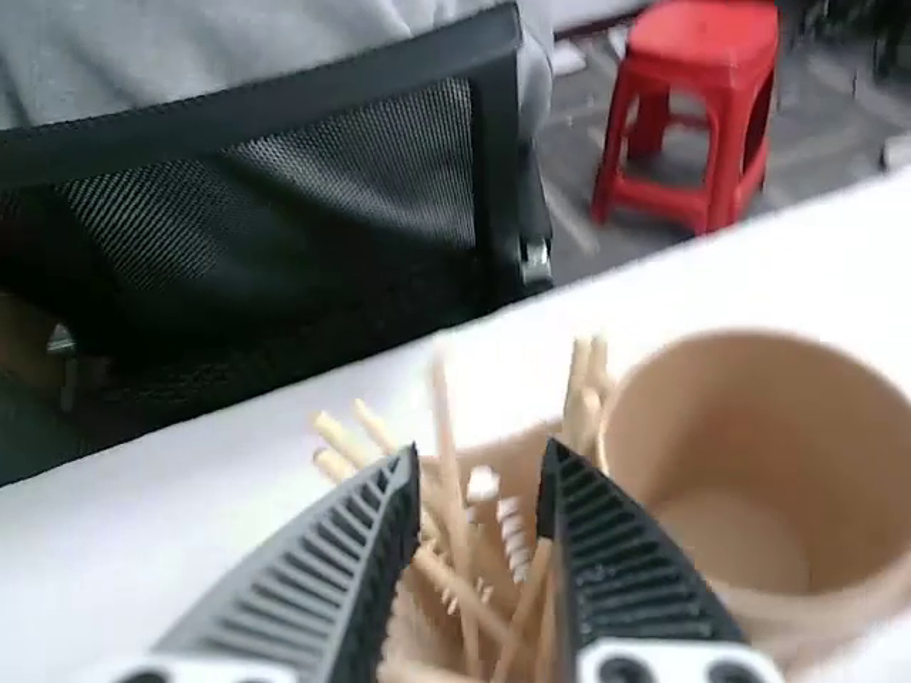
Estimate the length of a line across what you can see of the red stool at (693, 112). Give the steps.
Actual size: about 35.7 cm
Opposite edges: (611, 103), (765, 121)
Size in pixels = sqrt((765 - 611)^2 + (121 - 103)^2) = 155 px
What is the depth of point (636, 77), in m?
1.408
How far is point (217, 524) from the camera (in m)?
0.335
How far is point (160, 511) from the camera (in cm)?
34.4
